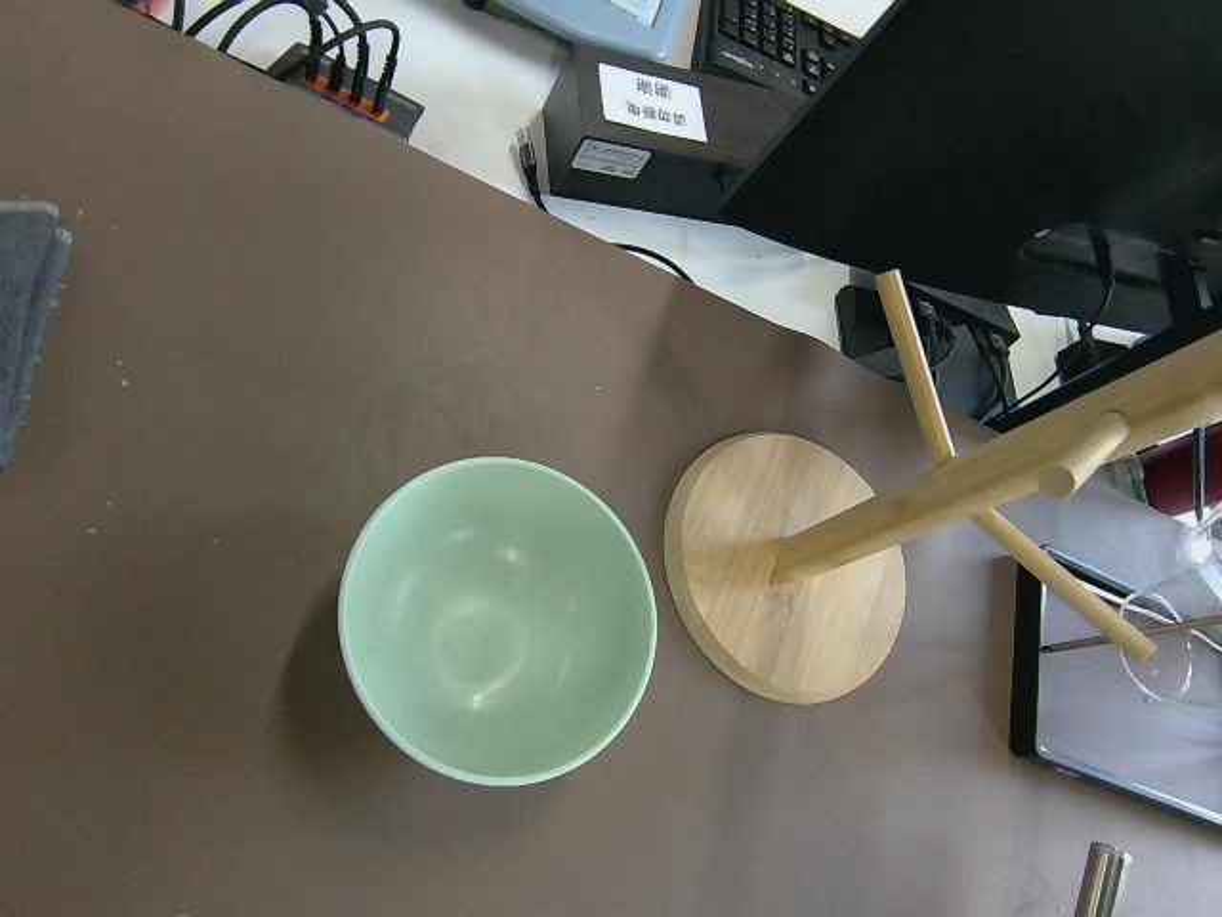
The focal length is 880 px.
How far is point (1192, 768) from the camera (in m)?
0.551
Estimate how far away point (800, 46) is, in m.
0.778
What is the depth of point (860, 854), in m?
0.448
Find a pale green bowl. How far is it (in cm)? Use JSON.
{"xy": [499, 619], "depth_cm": 40.6}
